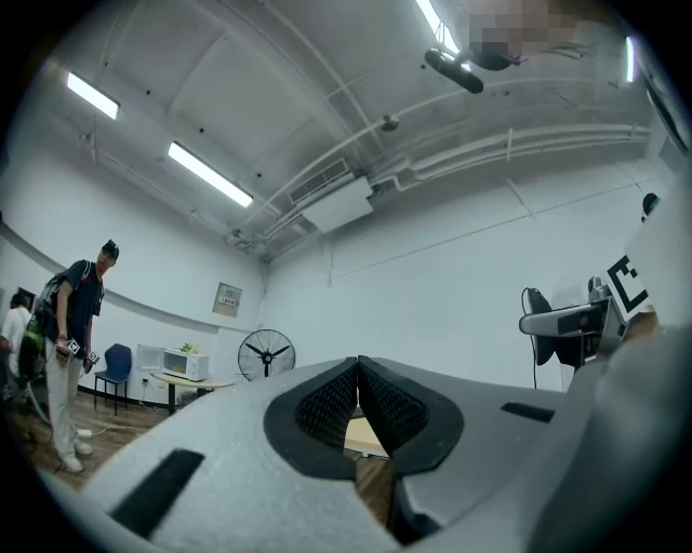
Between point (216, 299) and point (497, 299), the one more in the foreground is point (497, 299).
Between point (471, 338) and point (426, 143), the one more in the foreground is point (471, 338).
Between point (217, 348) and point (403, 175), the one more in the foreground is point (403, 175).
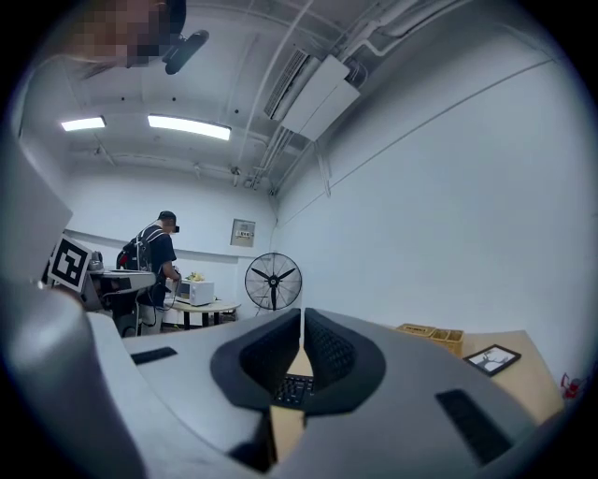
Between point (431, 196) and point (240, 239), the one more in the foreground is point (431, 196).
Between point (317, 113) and point (263, 143), the one more in the foreground is point (317, 113).
Between point (278, 117) and point (374, 251), the one more in the foreground is point (374, 251).
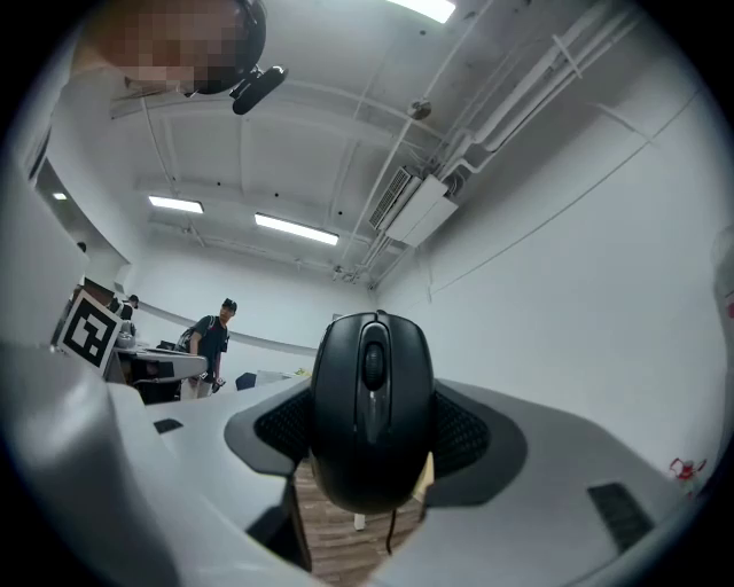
Between point (248, 272) and point (449, 189), the one more in the foreground is point (449, 189).
Between point (273, 189) and point (297, 321), the one more in the foreground is point (273, 189).
